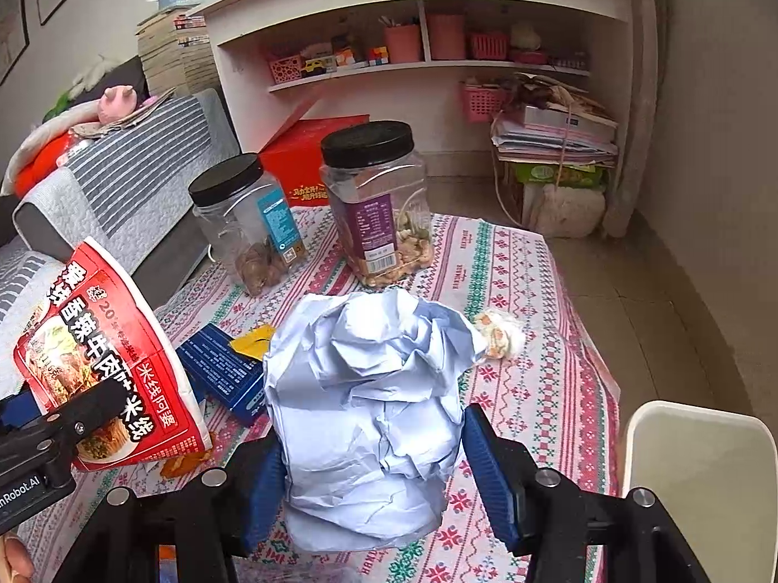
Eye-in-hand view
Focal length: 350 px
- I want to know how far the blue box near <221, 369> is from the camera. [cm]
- About 28.6 cm
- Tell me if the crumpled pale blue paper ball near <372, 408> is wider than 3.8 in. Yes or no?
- No
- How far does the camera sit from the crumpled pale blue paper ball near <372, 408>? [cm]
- About 9.8 cm
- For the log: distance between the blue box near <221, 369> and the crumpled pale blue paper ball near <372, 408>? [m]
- About 0.238 m
